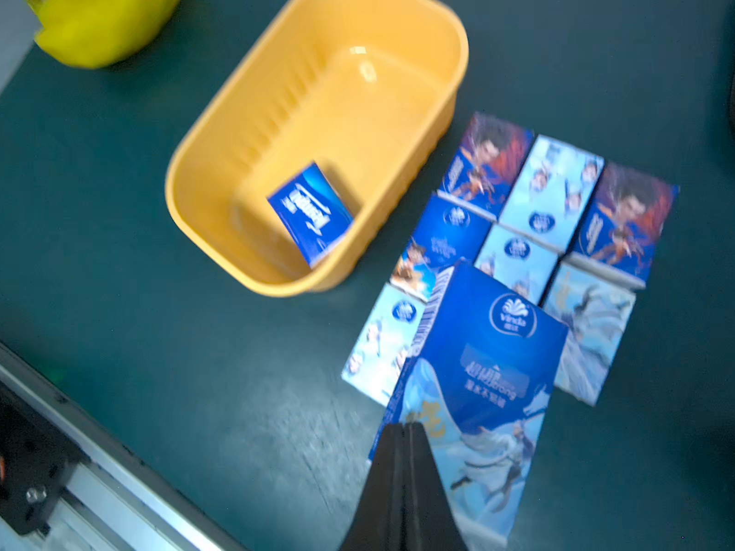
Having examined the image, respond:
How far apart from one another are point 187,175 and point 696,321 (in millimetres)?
410

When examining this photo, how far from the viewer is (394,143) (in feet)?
0.965

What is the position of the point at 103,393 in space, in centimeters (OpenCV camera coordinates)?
(-24.6, 10.3, 31.2)

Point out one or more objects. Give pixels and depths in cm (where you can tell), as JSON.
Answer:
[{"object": "picture packet", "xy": [484, 362]}, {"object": "yellow box", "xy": [327, 95], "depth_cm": 32.2}]

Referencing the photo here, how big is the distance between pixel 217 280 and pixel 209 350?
0.061 m

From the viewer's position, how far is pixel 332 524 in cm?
24.1

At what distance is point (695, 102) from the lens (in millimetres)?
243

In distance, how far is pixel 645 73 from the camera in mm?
257

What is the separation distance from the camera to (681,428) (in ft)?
0.656

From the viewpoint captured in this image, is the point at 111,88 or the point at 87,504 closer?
the point at 87,504

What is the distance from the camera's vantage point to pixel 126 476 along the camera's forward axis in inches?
11.23

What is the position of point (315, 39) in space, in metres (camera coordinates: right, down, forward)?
(-0.049, -0.211, 0.299)

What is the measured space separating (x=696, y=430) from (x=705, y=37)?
316mm

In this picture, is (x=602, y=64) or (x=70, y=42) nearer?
(x=602, y=64)

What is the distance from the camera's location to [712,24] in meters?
0.254

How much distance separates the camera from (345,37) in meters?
0.313

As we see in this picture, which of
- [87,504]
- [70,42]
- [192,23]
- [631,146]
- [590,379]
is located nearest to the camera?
[590,379]

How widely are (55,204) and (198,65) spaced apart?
0.714 ft
